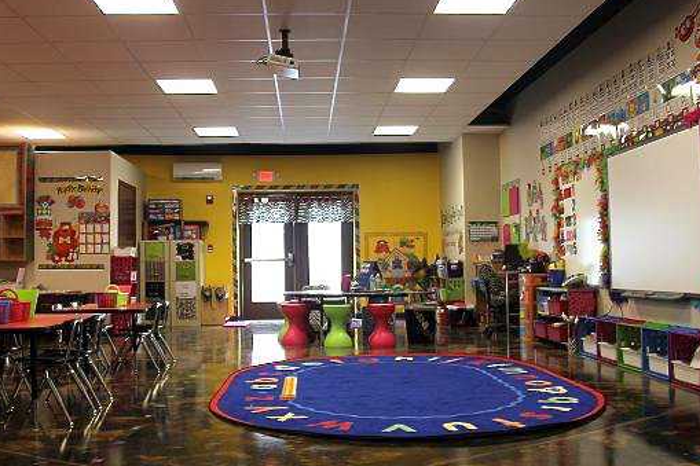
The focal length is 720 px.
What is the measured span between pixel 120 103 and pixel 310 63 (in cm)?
318

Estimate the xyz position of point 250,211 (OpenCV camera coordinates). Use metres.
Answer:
(-2.00, -0.44, 14.48)

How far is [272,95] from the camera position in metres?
9.57

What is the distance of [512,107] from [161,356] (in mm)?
7112

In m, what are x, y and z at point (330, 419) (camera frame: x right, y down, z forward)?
(-0.13, 1.28, 4.91)

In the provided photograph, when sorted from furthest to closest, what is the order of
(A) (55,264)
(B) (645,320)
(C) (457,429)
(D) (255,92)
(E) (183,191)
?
(E) (183,191) → (A) (55,264) → (D) (255,92) → (B) (645,320) → (C) (457,429)

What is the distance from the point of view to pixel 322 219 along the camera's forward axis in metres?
14.6

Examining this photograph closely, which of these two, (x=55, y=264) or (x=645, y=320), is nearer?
(x=645, y=320)

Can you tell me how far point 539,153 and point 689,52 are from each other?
13.4ft

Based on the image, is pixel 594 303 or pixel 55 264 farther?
pixel 55 264

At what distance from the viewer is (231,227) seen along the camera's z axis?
14.4 meters

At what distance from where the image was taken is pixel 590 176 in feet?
28.5

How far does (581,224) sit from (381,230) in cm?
607

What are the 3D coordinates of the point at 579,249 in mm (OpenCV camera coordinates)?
(2883, 207, 9056)

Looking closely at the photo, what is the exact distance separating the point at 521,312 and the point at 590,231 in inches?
79.6

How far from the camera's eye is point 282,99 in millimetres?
9857

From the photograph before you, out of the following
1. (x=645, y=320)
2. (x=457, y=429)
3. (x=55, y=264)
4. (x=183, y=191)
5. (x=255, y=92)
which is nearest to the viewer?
(x=457, y=429)

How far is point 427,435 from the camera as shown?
4411 millimetres

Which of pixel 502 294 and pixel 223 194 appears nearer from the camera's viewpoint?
pixel 502 294

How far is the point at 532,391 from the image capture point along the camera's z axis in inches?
236

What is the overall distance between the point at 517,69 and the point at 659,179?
233 cm

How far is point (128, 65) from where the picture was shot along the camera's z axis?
8.01 metres

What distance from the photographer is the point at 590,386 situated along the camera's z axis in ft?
20.3
